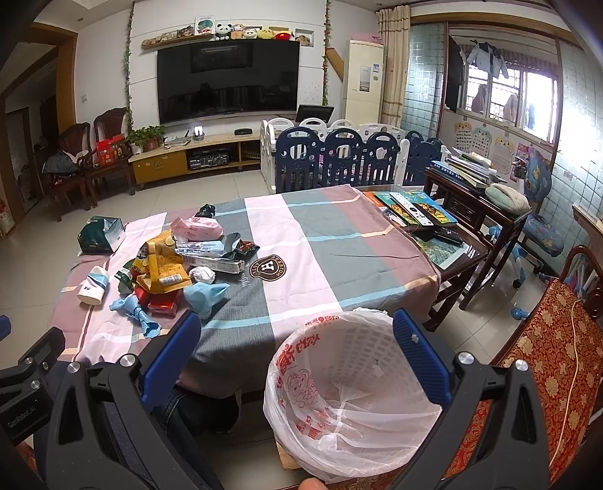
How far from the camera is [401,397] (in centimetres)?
34.3

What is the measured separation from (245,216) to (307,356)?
447 millimetres

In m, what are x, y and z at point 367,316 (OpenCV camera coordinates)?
(0.121, 0.126, 0.383)

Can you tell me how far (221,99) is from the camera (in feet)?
7.208

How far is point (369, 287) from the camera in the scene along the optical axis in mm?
456

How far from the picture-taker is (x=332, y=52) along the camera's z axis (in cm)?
221.8

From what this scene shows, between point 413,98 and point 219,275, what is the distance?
3.157m

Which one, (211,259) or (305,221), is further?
(305,221)

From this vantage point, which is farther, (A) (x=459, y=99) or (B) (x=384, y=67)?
(A) (x=459, y=99)

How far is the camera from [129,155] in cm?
188.1

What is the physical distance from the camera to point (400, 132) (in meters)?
2.514

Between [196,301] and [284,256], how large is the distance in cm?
23.5

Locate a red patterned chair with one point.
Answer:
[546,362]

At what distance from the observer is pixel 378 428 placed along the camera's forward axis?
319mm

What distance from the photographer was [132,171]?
6.384 feet

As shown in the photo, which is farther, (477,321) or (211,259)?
(477,321)

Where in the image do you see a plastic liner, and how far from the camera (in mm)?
[354,392], 449 mm

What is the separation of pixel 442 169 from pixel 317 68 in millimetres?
2382

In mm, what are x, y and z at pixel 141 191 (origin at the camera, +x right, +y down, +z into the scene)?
(-1712, -579, 2068)
